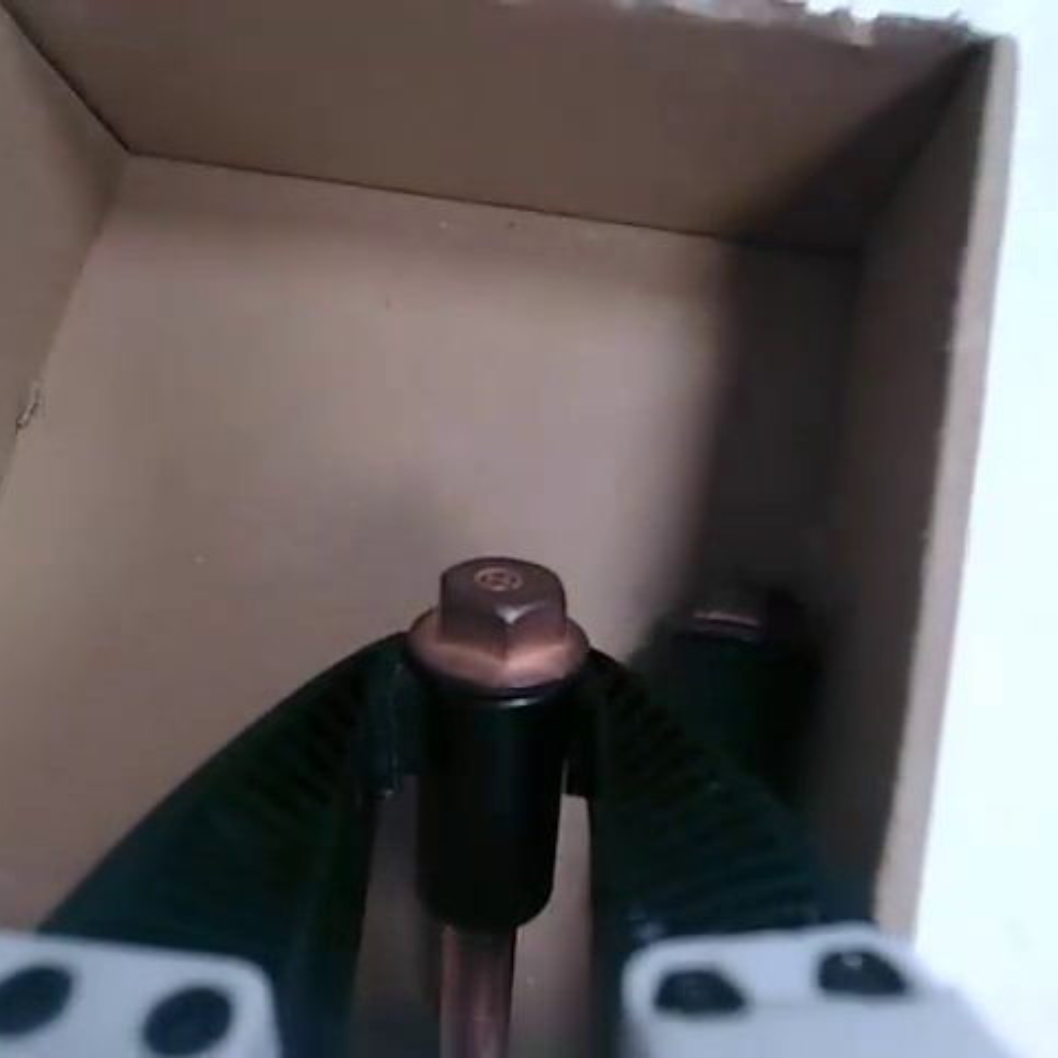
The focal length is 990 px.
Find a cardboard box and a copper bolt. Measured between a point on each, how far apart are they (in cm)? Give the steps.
Cardboard box: at (228, 318), depth ≈ 18.2 cm
Copper bolt: at (501, 633), depth ≈ 11.7 cm
Gap in the image plane ≈ 7.3 cm
Depth gap = 18.2 - 11.7 = 6.5 cm
Total distance = √(gap in the image plane² + depth gap²) = √(7.3² + 6.5²) = 9.8 cm
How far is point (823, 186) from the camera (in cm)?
15.8
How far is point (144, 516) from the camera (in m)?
0.173
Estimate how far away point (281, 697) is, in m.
0.161
